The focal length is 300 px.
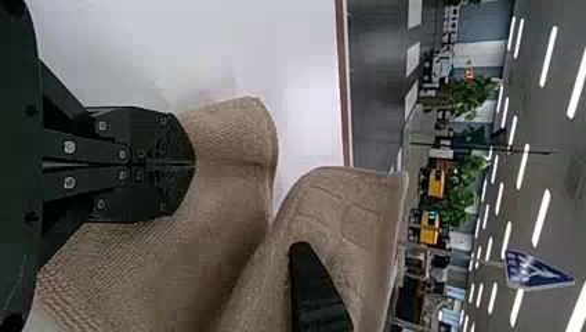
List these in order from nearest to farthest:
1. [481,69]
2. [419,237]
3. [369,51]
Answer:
[369,51], [419,237], [481,69]

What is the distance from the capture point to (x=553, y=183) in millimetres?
5450

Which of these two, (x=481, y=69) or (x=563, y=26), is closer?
(x=563, y=26)

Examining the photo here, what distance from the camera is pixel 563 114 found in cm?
542.8

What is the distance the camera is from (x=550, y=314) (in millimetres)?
4924

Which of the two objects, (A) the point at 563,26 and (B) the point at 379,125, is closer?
(B) the point at 379,125

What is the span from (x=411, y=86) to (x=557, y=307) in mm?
4849

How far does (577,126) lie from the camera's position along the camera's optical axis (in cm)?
477.2

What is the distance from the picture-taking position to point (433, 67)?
8614mm

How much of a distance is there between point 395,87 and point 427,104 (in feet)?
11.013

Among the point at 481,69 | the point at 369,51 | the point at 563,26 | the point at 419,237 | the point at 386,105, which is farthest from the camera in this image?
the point at 481,69

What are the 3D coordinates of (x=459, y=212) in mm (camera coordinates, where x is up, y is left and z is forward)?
(-1570, -5485, 9809)

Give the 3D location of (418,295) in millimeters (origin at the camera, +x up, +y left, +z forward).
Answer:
(-3713, -3549, 8449)

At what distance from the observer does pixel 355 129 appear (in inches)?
141.05

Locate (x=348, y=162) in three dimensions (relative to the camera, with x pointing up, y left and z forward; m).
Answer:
(0.025, -0.639, 3.435)

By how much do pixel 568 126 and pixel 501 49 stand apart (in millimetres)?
8658

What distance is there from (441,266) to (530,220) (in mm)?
5229

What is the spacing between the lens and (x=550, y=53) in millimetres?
6547

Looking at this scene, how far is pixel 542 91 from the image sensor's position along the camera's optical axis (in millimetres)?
6806

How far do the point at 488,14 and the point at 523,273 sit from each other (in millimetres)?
12764

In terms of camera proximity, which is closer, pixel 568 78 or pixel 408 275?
pixel 568 78

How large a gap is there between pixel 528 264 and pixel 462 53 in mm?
12314

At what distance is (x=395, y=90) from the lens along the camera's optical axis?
537.9cm
